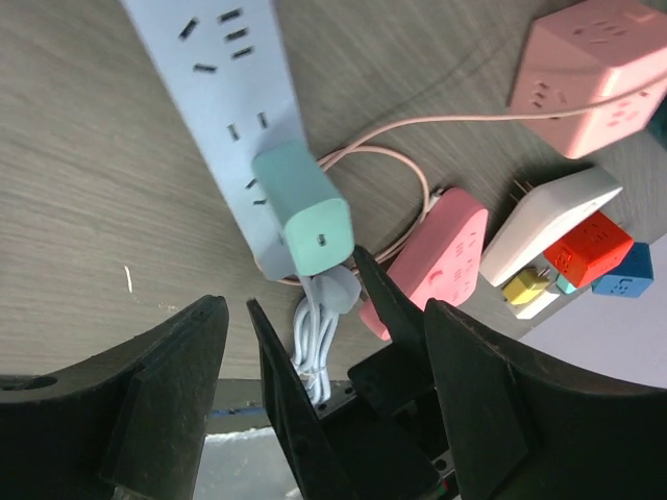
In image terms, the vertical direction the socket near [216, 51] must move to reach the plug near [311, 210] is down.
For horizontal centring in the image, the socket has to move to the right.
